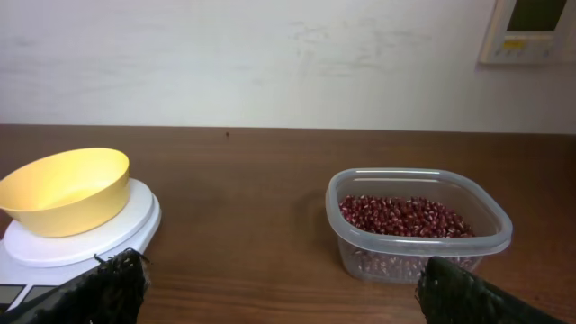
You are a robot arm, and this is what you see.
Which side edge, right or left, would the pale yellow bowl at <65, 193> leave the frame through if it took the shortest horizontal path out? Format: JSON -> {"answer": "left"}
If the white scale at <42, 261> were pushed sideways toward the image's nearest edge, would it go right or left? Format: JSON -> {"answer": "left"}
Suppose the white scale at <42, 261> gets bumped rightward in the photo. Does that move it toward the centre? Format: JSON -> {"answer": "yes"}
